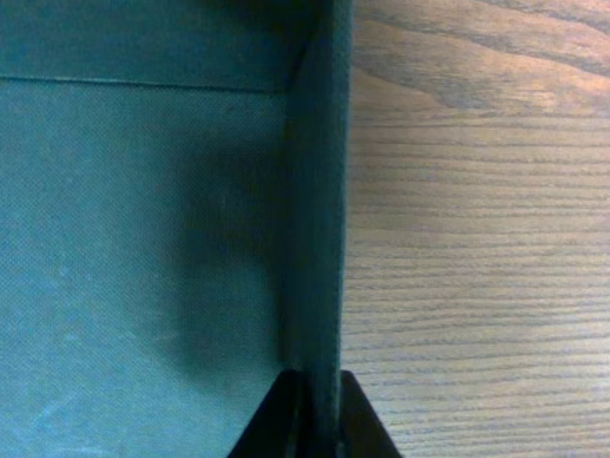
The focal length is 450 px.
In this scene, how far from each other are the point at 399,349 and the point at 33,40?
0.459ft

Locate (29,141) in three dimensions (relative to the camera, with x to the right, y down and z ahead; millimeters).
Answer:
(-79, -25, 130)

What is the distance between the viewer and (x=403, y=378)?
0.150 metres

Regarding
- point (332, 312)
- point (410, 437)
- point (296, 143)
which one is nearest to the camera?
point (332, 312)

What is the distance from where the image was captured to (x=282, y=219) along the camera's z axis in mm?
139

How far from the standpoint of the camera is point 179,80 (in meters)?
0.133

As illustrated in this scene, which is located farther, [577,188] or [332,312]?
[577,188]

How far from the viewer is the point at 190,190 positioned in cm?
13.6

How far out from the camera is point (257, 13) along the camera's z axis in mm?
112

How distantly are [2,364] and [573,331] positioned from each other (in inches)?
7.39

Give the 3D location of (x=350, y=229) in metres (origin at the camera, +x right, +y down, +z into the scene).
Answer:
(0.015, 0.000, 0.145)

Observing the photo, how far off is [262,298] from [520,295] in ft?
0.296

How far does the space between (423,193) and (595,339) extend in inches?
3.38

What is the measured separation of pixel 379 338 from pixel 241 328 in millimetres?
45

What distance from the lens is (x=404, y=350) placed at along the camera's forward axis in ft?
0.490

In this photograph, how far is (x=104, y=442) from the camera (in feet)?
0.444

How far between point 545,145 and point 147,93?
0.133 m

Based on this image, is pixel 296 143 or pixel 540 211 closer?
pixel 296 143

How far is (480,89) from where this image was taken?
0.493ft

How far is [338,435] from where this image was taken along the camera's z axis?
0.068 m

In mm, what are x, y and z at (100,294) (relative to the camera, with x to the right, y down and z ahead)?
(-61, 19, 134)

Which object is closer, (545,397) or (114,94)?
(114,94)

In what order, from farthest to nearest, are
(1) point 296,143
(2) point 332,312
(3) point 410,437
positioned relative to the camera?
(3) point 410,437 → (1) point 296,143 → (2) point 332,312
